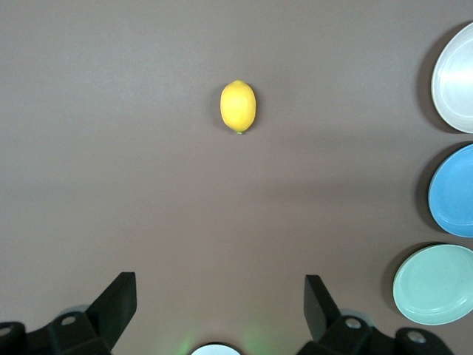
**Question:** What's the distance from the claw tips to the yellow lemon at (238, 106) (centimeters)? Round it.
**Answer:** Roughly 37 centimeters

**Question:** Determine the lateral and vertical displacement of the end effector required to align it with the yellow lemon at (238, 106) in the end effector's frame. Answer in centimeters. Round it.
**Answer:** Right: 1 centimeter / up: 16 centimeters

